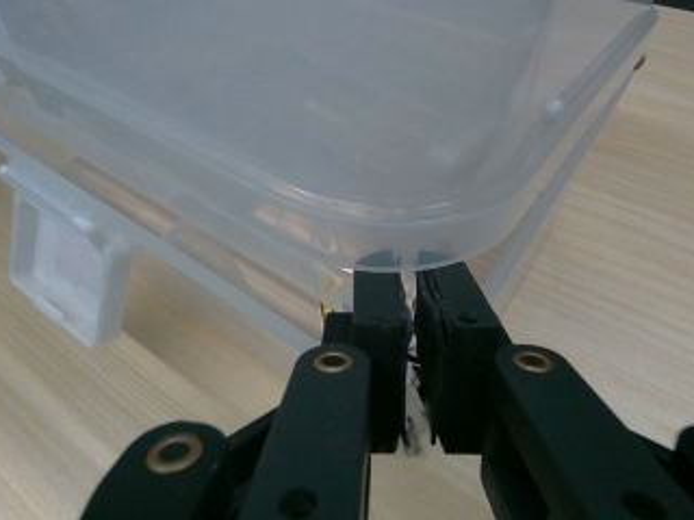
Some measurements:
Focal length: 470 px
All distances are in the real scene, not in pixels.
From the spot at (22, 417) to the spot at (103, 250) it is 13 cm.
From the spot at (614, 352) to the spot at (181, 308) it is 22 cm.
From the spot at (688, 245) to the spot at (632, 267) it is 4 cm.
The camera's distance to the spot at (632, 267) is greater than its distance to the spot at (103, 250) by 7 cm.
